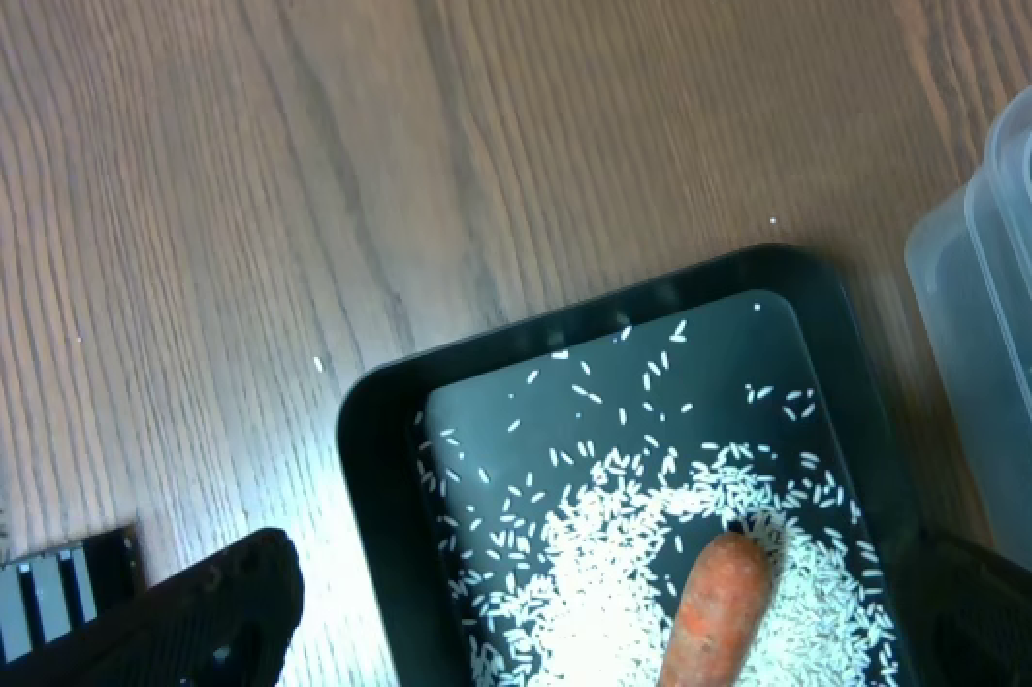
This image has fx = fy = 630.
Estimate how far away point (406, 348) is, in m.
0.27
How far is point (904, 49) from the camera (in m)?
0.25
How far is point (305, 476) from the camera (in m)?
0.27
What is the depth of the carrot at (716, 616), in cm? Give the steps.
Actual size: about 2.8 cm
Opposite edges: (681, 603), (755, 632)
Size in the image = sqrt((755 - 681)^2 + (632 - 603)^2) = 79 px
Distance = focal length * actual size / size in the image = 630 * 2.8 / 79 = 22.3 cm
